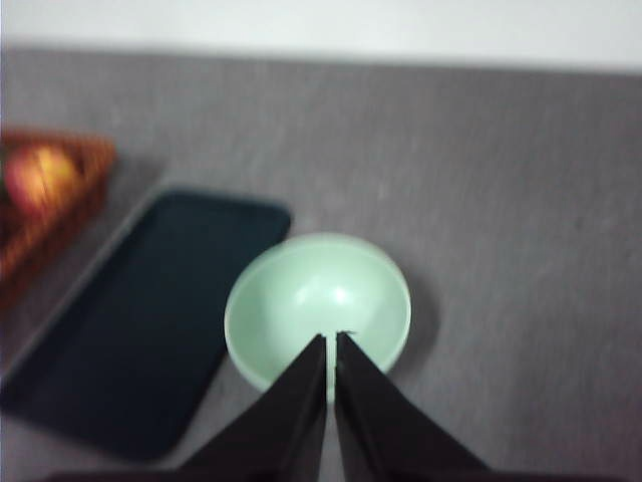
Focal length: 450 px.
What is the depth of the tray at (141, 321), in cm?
41.6
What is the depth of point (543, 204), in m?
0.44
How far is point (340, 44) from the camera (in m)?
0.66
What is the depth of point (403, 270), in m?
0.41
